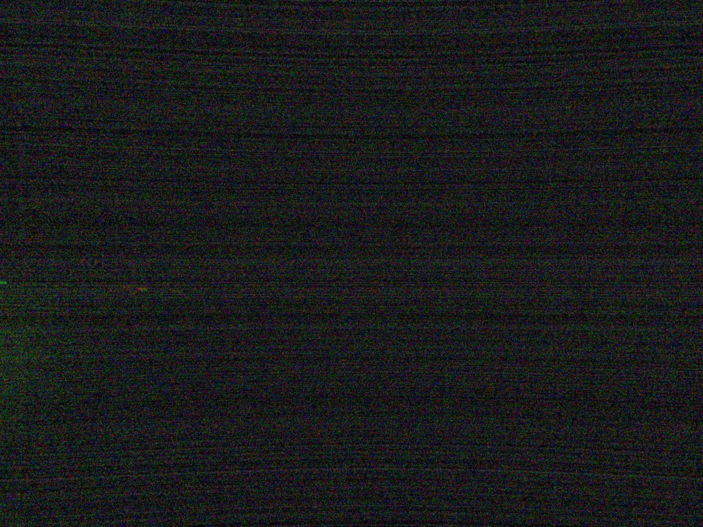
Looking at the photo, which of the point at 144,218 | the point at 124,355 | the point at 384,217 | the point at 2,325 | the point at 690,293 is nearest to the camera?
the point at 124,355

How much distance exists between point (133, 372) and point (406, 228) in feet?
45.2

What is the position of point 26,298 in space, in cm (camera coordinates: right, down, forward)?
(-1830, 193, 2546)

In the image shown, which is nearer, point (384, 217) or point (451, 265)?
point (451, 265)

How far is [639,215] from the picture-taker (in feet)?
44.8

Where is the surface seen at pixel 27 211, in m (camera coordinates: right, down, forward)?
(-27.90, -4.29, 39.01)

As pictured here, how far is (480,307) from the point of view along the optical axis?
12.6m

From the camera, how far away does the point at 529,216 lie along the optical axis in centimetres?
1594

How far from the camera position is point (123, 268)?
30555mm

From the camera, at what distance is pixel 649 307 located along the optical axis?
1219 centimetres

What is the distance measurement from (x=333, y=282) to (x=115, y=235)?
2087 cm

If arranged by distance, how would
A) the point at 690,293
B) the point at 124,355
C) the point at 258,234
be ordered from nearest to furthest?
the point at 124,355 → the point at 690,293 → the point at 258,234

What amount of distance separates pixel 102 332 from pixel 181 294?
9.74 meters

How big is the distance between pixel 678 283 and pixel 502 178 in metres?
7.52

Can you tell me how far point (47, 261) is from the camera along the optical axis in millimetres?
35973

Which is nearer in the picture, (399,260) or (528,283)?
(528,283)

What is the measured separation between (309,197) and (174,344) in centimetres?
1553

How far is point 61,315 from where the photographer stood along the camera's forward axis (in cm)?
1594

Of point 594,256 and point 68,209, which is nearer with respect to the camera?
point 594,256

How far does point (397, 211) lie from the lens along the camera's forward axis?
19.3m

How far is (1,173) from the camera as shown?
1777 inches

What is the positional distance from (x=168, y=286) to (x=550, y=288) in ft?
57.6

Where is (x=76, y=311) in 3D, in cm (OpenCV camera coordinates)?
(-1074, 180, 1753)
